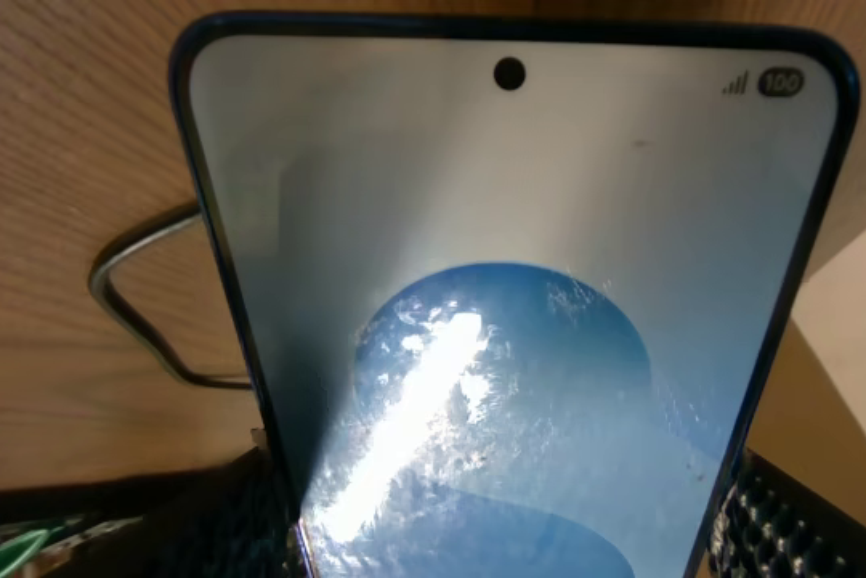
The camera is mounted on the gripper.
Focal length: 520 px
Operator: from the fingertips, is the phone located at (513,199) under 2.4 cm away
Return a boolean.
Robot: false
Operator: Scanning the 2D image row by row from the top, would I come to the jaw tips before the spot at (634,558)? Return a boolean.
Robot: true
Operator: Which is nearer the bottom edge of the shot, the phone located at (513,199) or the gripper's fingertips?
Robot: the gripper's fingertips
